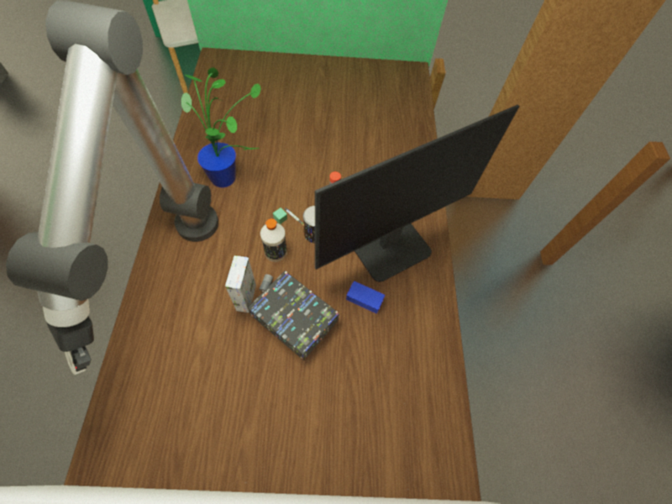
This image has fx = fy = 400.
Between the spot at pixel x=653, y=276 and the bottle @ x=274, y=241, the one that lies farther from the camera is the spot at pixel x=653, y=276.
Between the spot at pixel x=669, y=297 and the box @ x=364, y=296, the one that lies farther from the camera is the spot at pixel x=669, y=297.
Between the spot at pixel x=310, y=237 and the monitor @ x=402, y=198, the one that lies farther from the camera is the spot at pixel x=310, y=237.
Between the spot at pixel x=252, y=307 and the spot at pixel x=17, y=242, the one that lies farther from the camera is the spot at pixel x=252, y=307.
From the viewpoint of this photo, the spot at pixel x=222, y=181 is 1.34 meters away.
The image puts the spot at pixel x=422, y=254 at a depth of 1.28 meters.
